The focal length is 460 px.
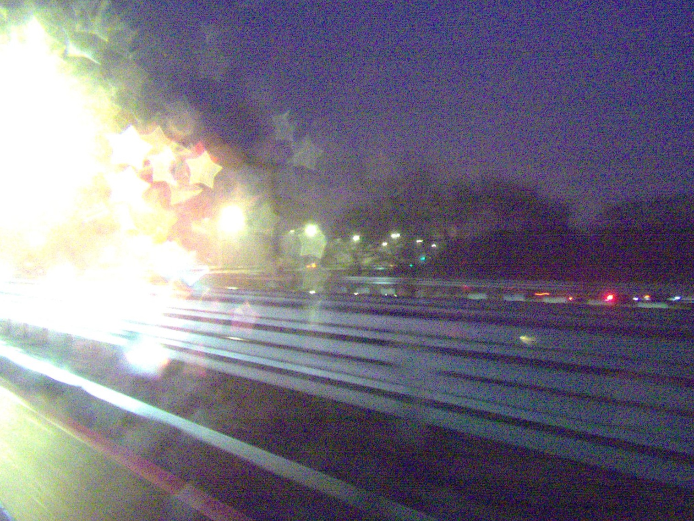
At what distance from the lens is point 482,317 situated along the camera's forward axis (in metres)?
10.8

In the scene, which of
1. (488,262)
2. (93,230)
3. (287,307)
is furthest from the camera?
(93,230)

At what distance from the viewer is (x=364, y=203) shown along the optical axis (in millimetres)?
31650

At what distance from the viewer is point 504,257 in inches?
1266

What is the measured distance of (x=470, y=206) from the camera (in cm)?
3374

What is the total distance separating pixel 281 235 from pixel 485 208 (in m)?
15.3

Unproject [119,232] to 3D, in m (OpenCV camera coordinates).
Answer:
(-19.78, -2.36, 39.35)

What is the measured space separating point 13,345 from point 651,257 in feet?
201

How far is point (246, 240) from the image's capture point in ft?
83.7

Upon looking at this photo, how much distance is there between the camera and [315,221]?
140 feet

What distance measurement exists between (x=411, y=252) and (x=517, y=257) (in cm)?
732

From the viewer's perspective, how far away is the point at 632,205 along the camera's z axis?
2060 inches

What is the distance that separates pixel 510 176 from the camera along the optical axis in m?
33.2

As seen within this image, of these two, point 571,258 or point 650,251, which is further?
point 650,251

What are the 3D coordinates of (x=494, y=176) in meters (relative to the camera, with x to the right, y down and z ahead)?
(10.54, -5.83, 32.97)

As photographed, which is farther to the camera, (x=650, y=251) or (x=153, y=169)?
(x=650, y=251)

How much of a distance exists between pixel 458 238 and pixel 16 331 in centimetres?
2905

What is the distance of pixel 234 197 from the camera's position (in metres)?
23.4

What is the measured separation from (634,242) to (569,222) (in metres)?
33.1

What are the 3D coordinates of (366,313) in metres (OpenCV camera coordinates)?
(0.53, 1.40, 12.33)

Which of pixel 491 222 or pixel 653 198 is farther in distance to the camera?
pixel 653 198

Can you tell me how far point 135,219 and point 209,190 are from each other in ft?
68.0

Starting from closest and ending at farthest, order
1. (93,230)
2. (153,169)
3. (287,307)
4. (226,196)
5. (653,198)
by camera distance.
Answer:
(287,307)
(153,169)
(226,196)
(653,198)
(93,230)
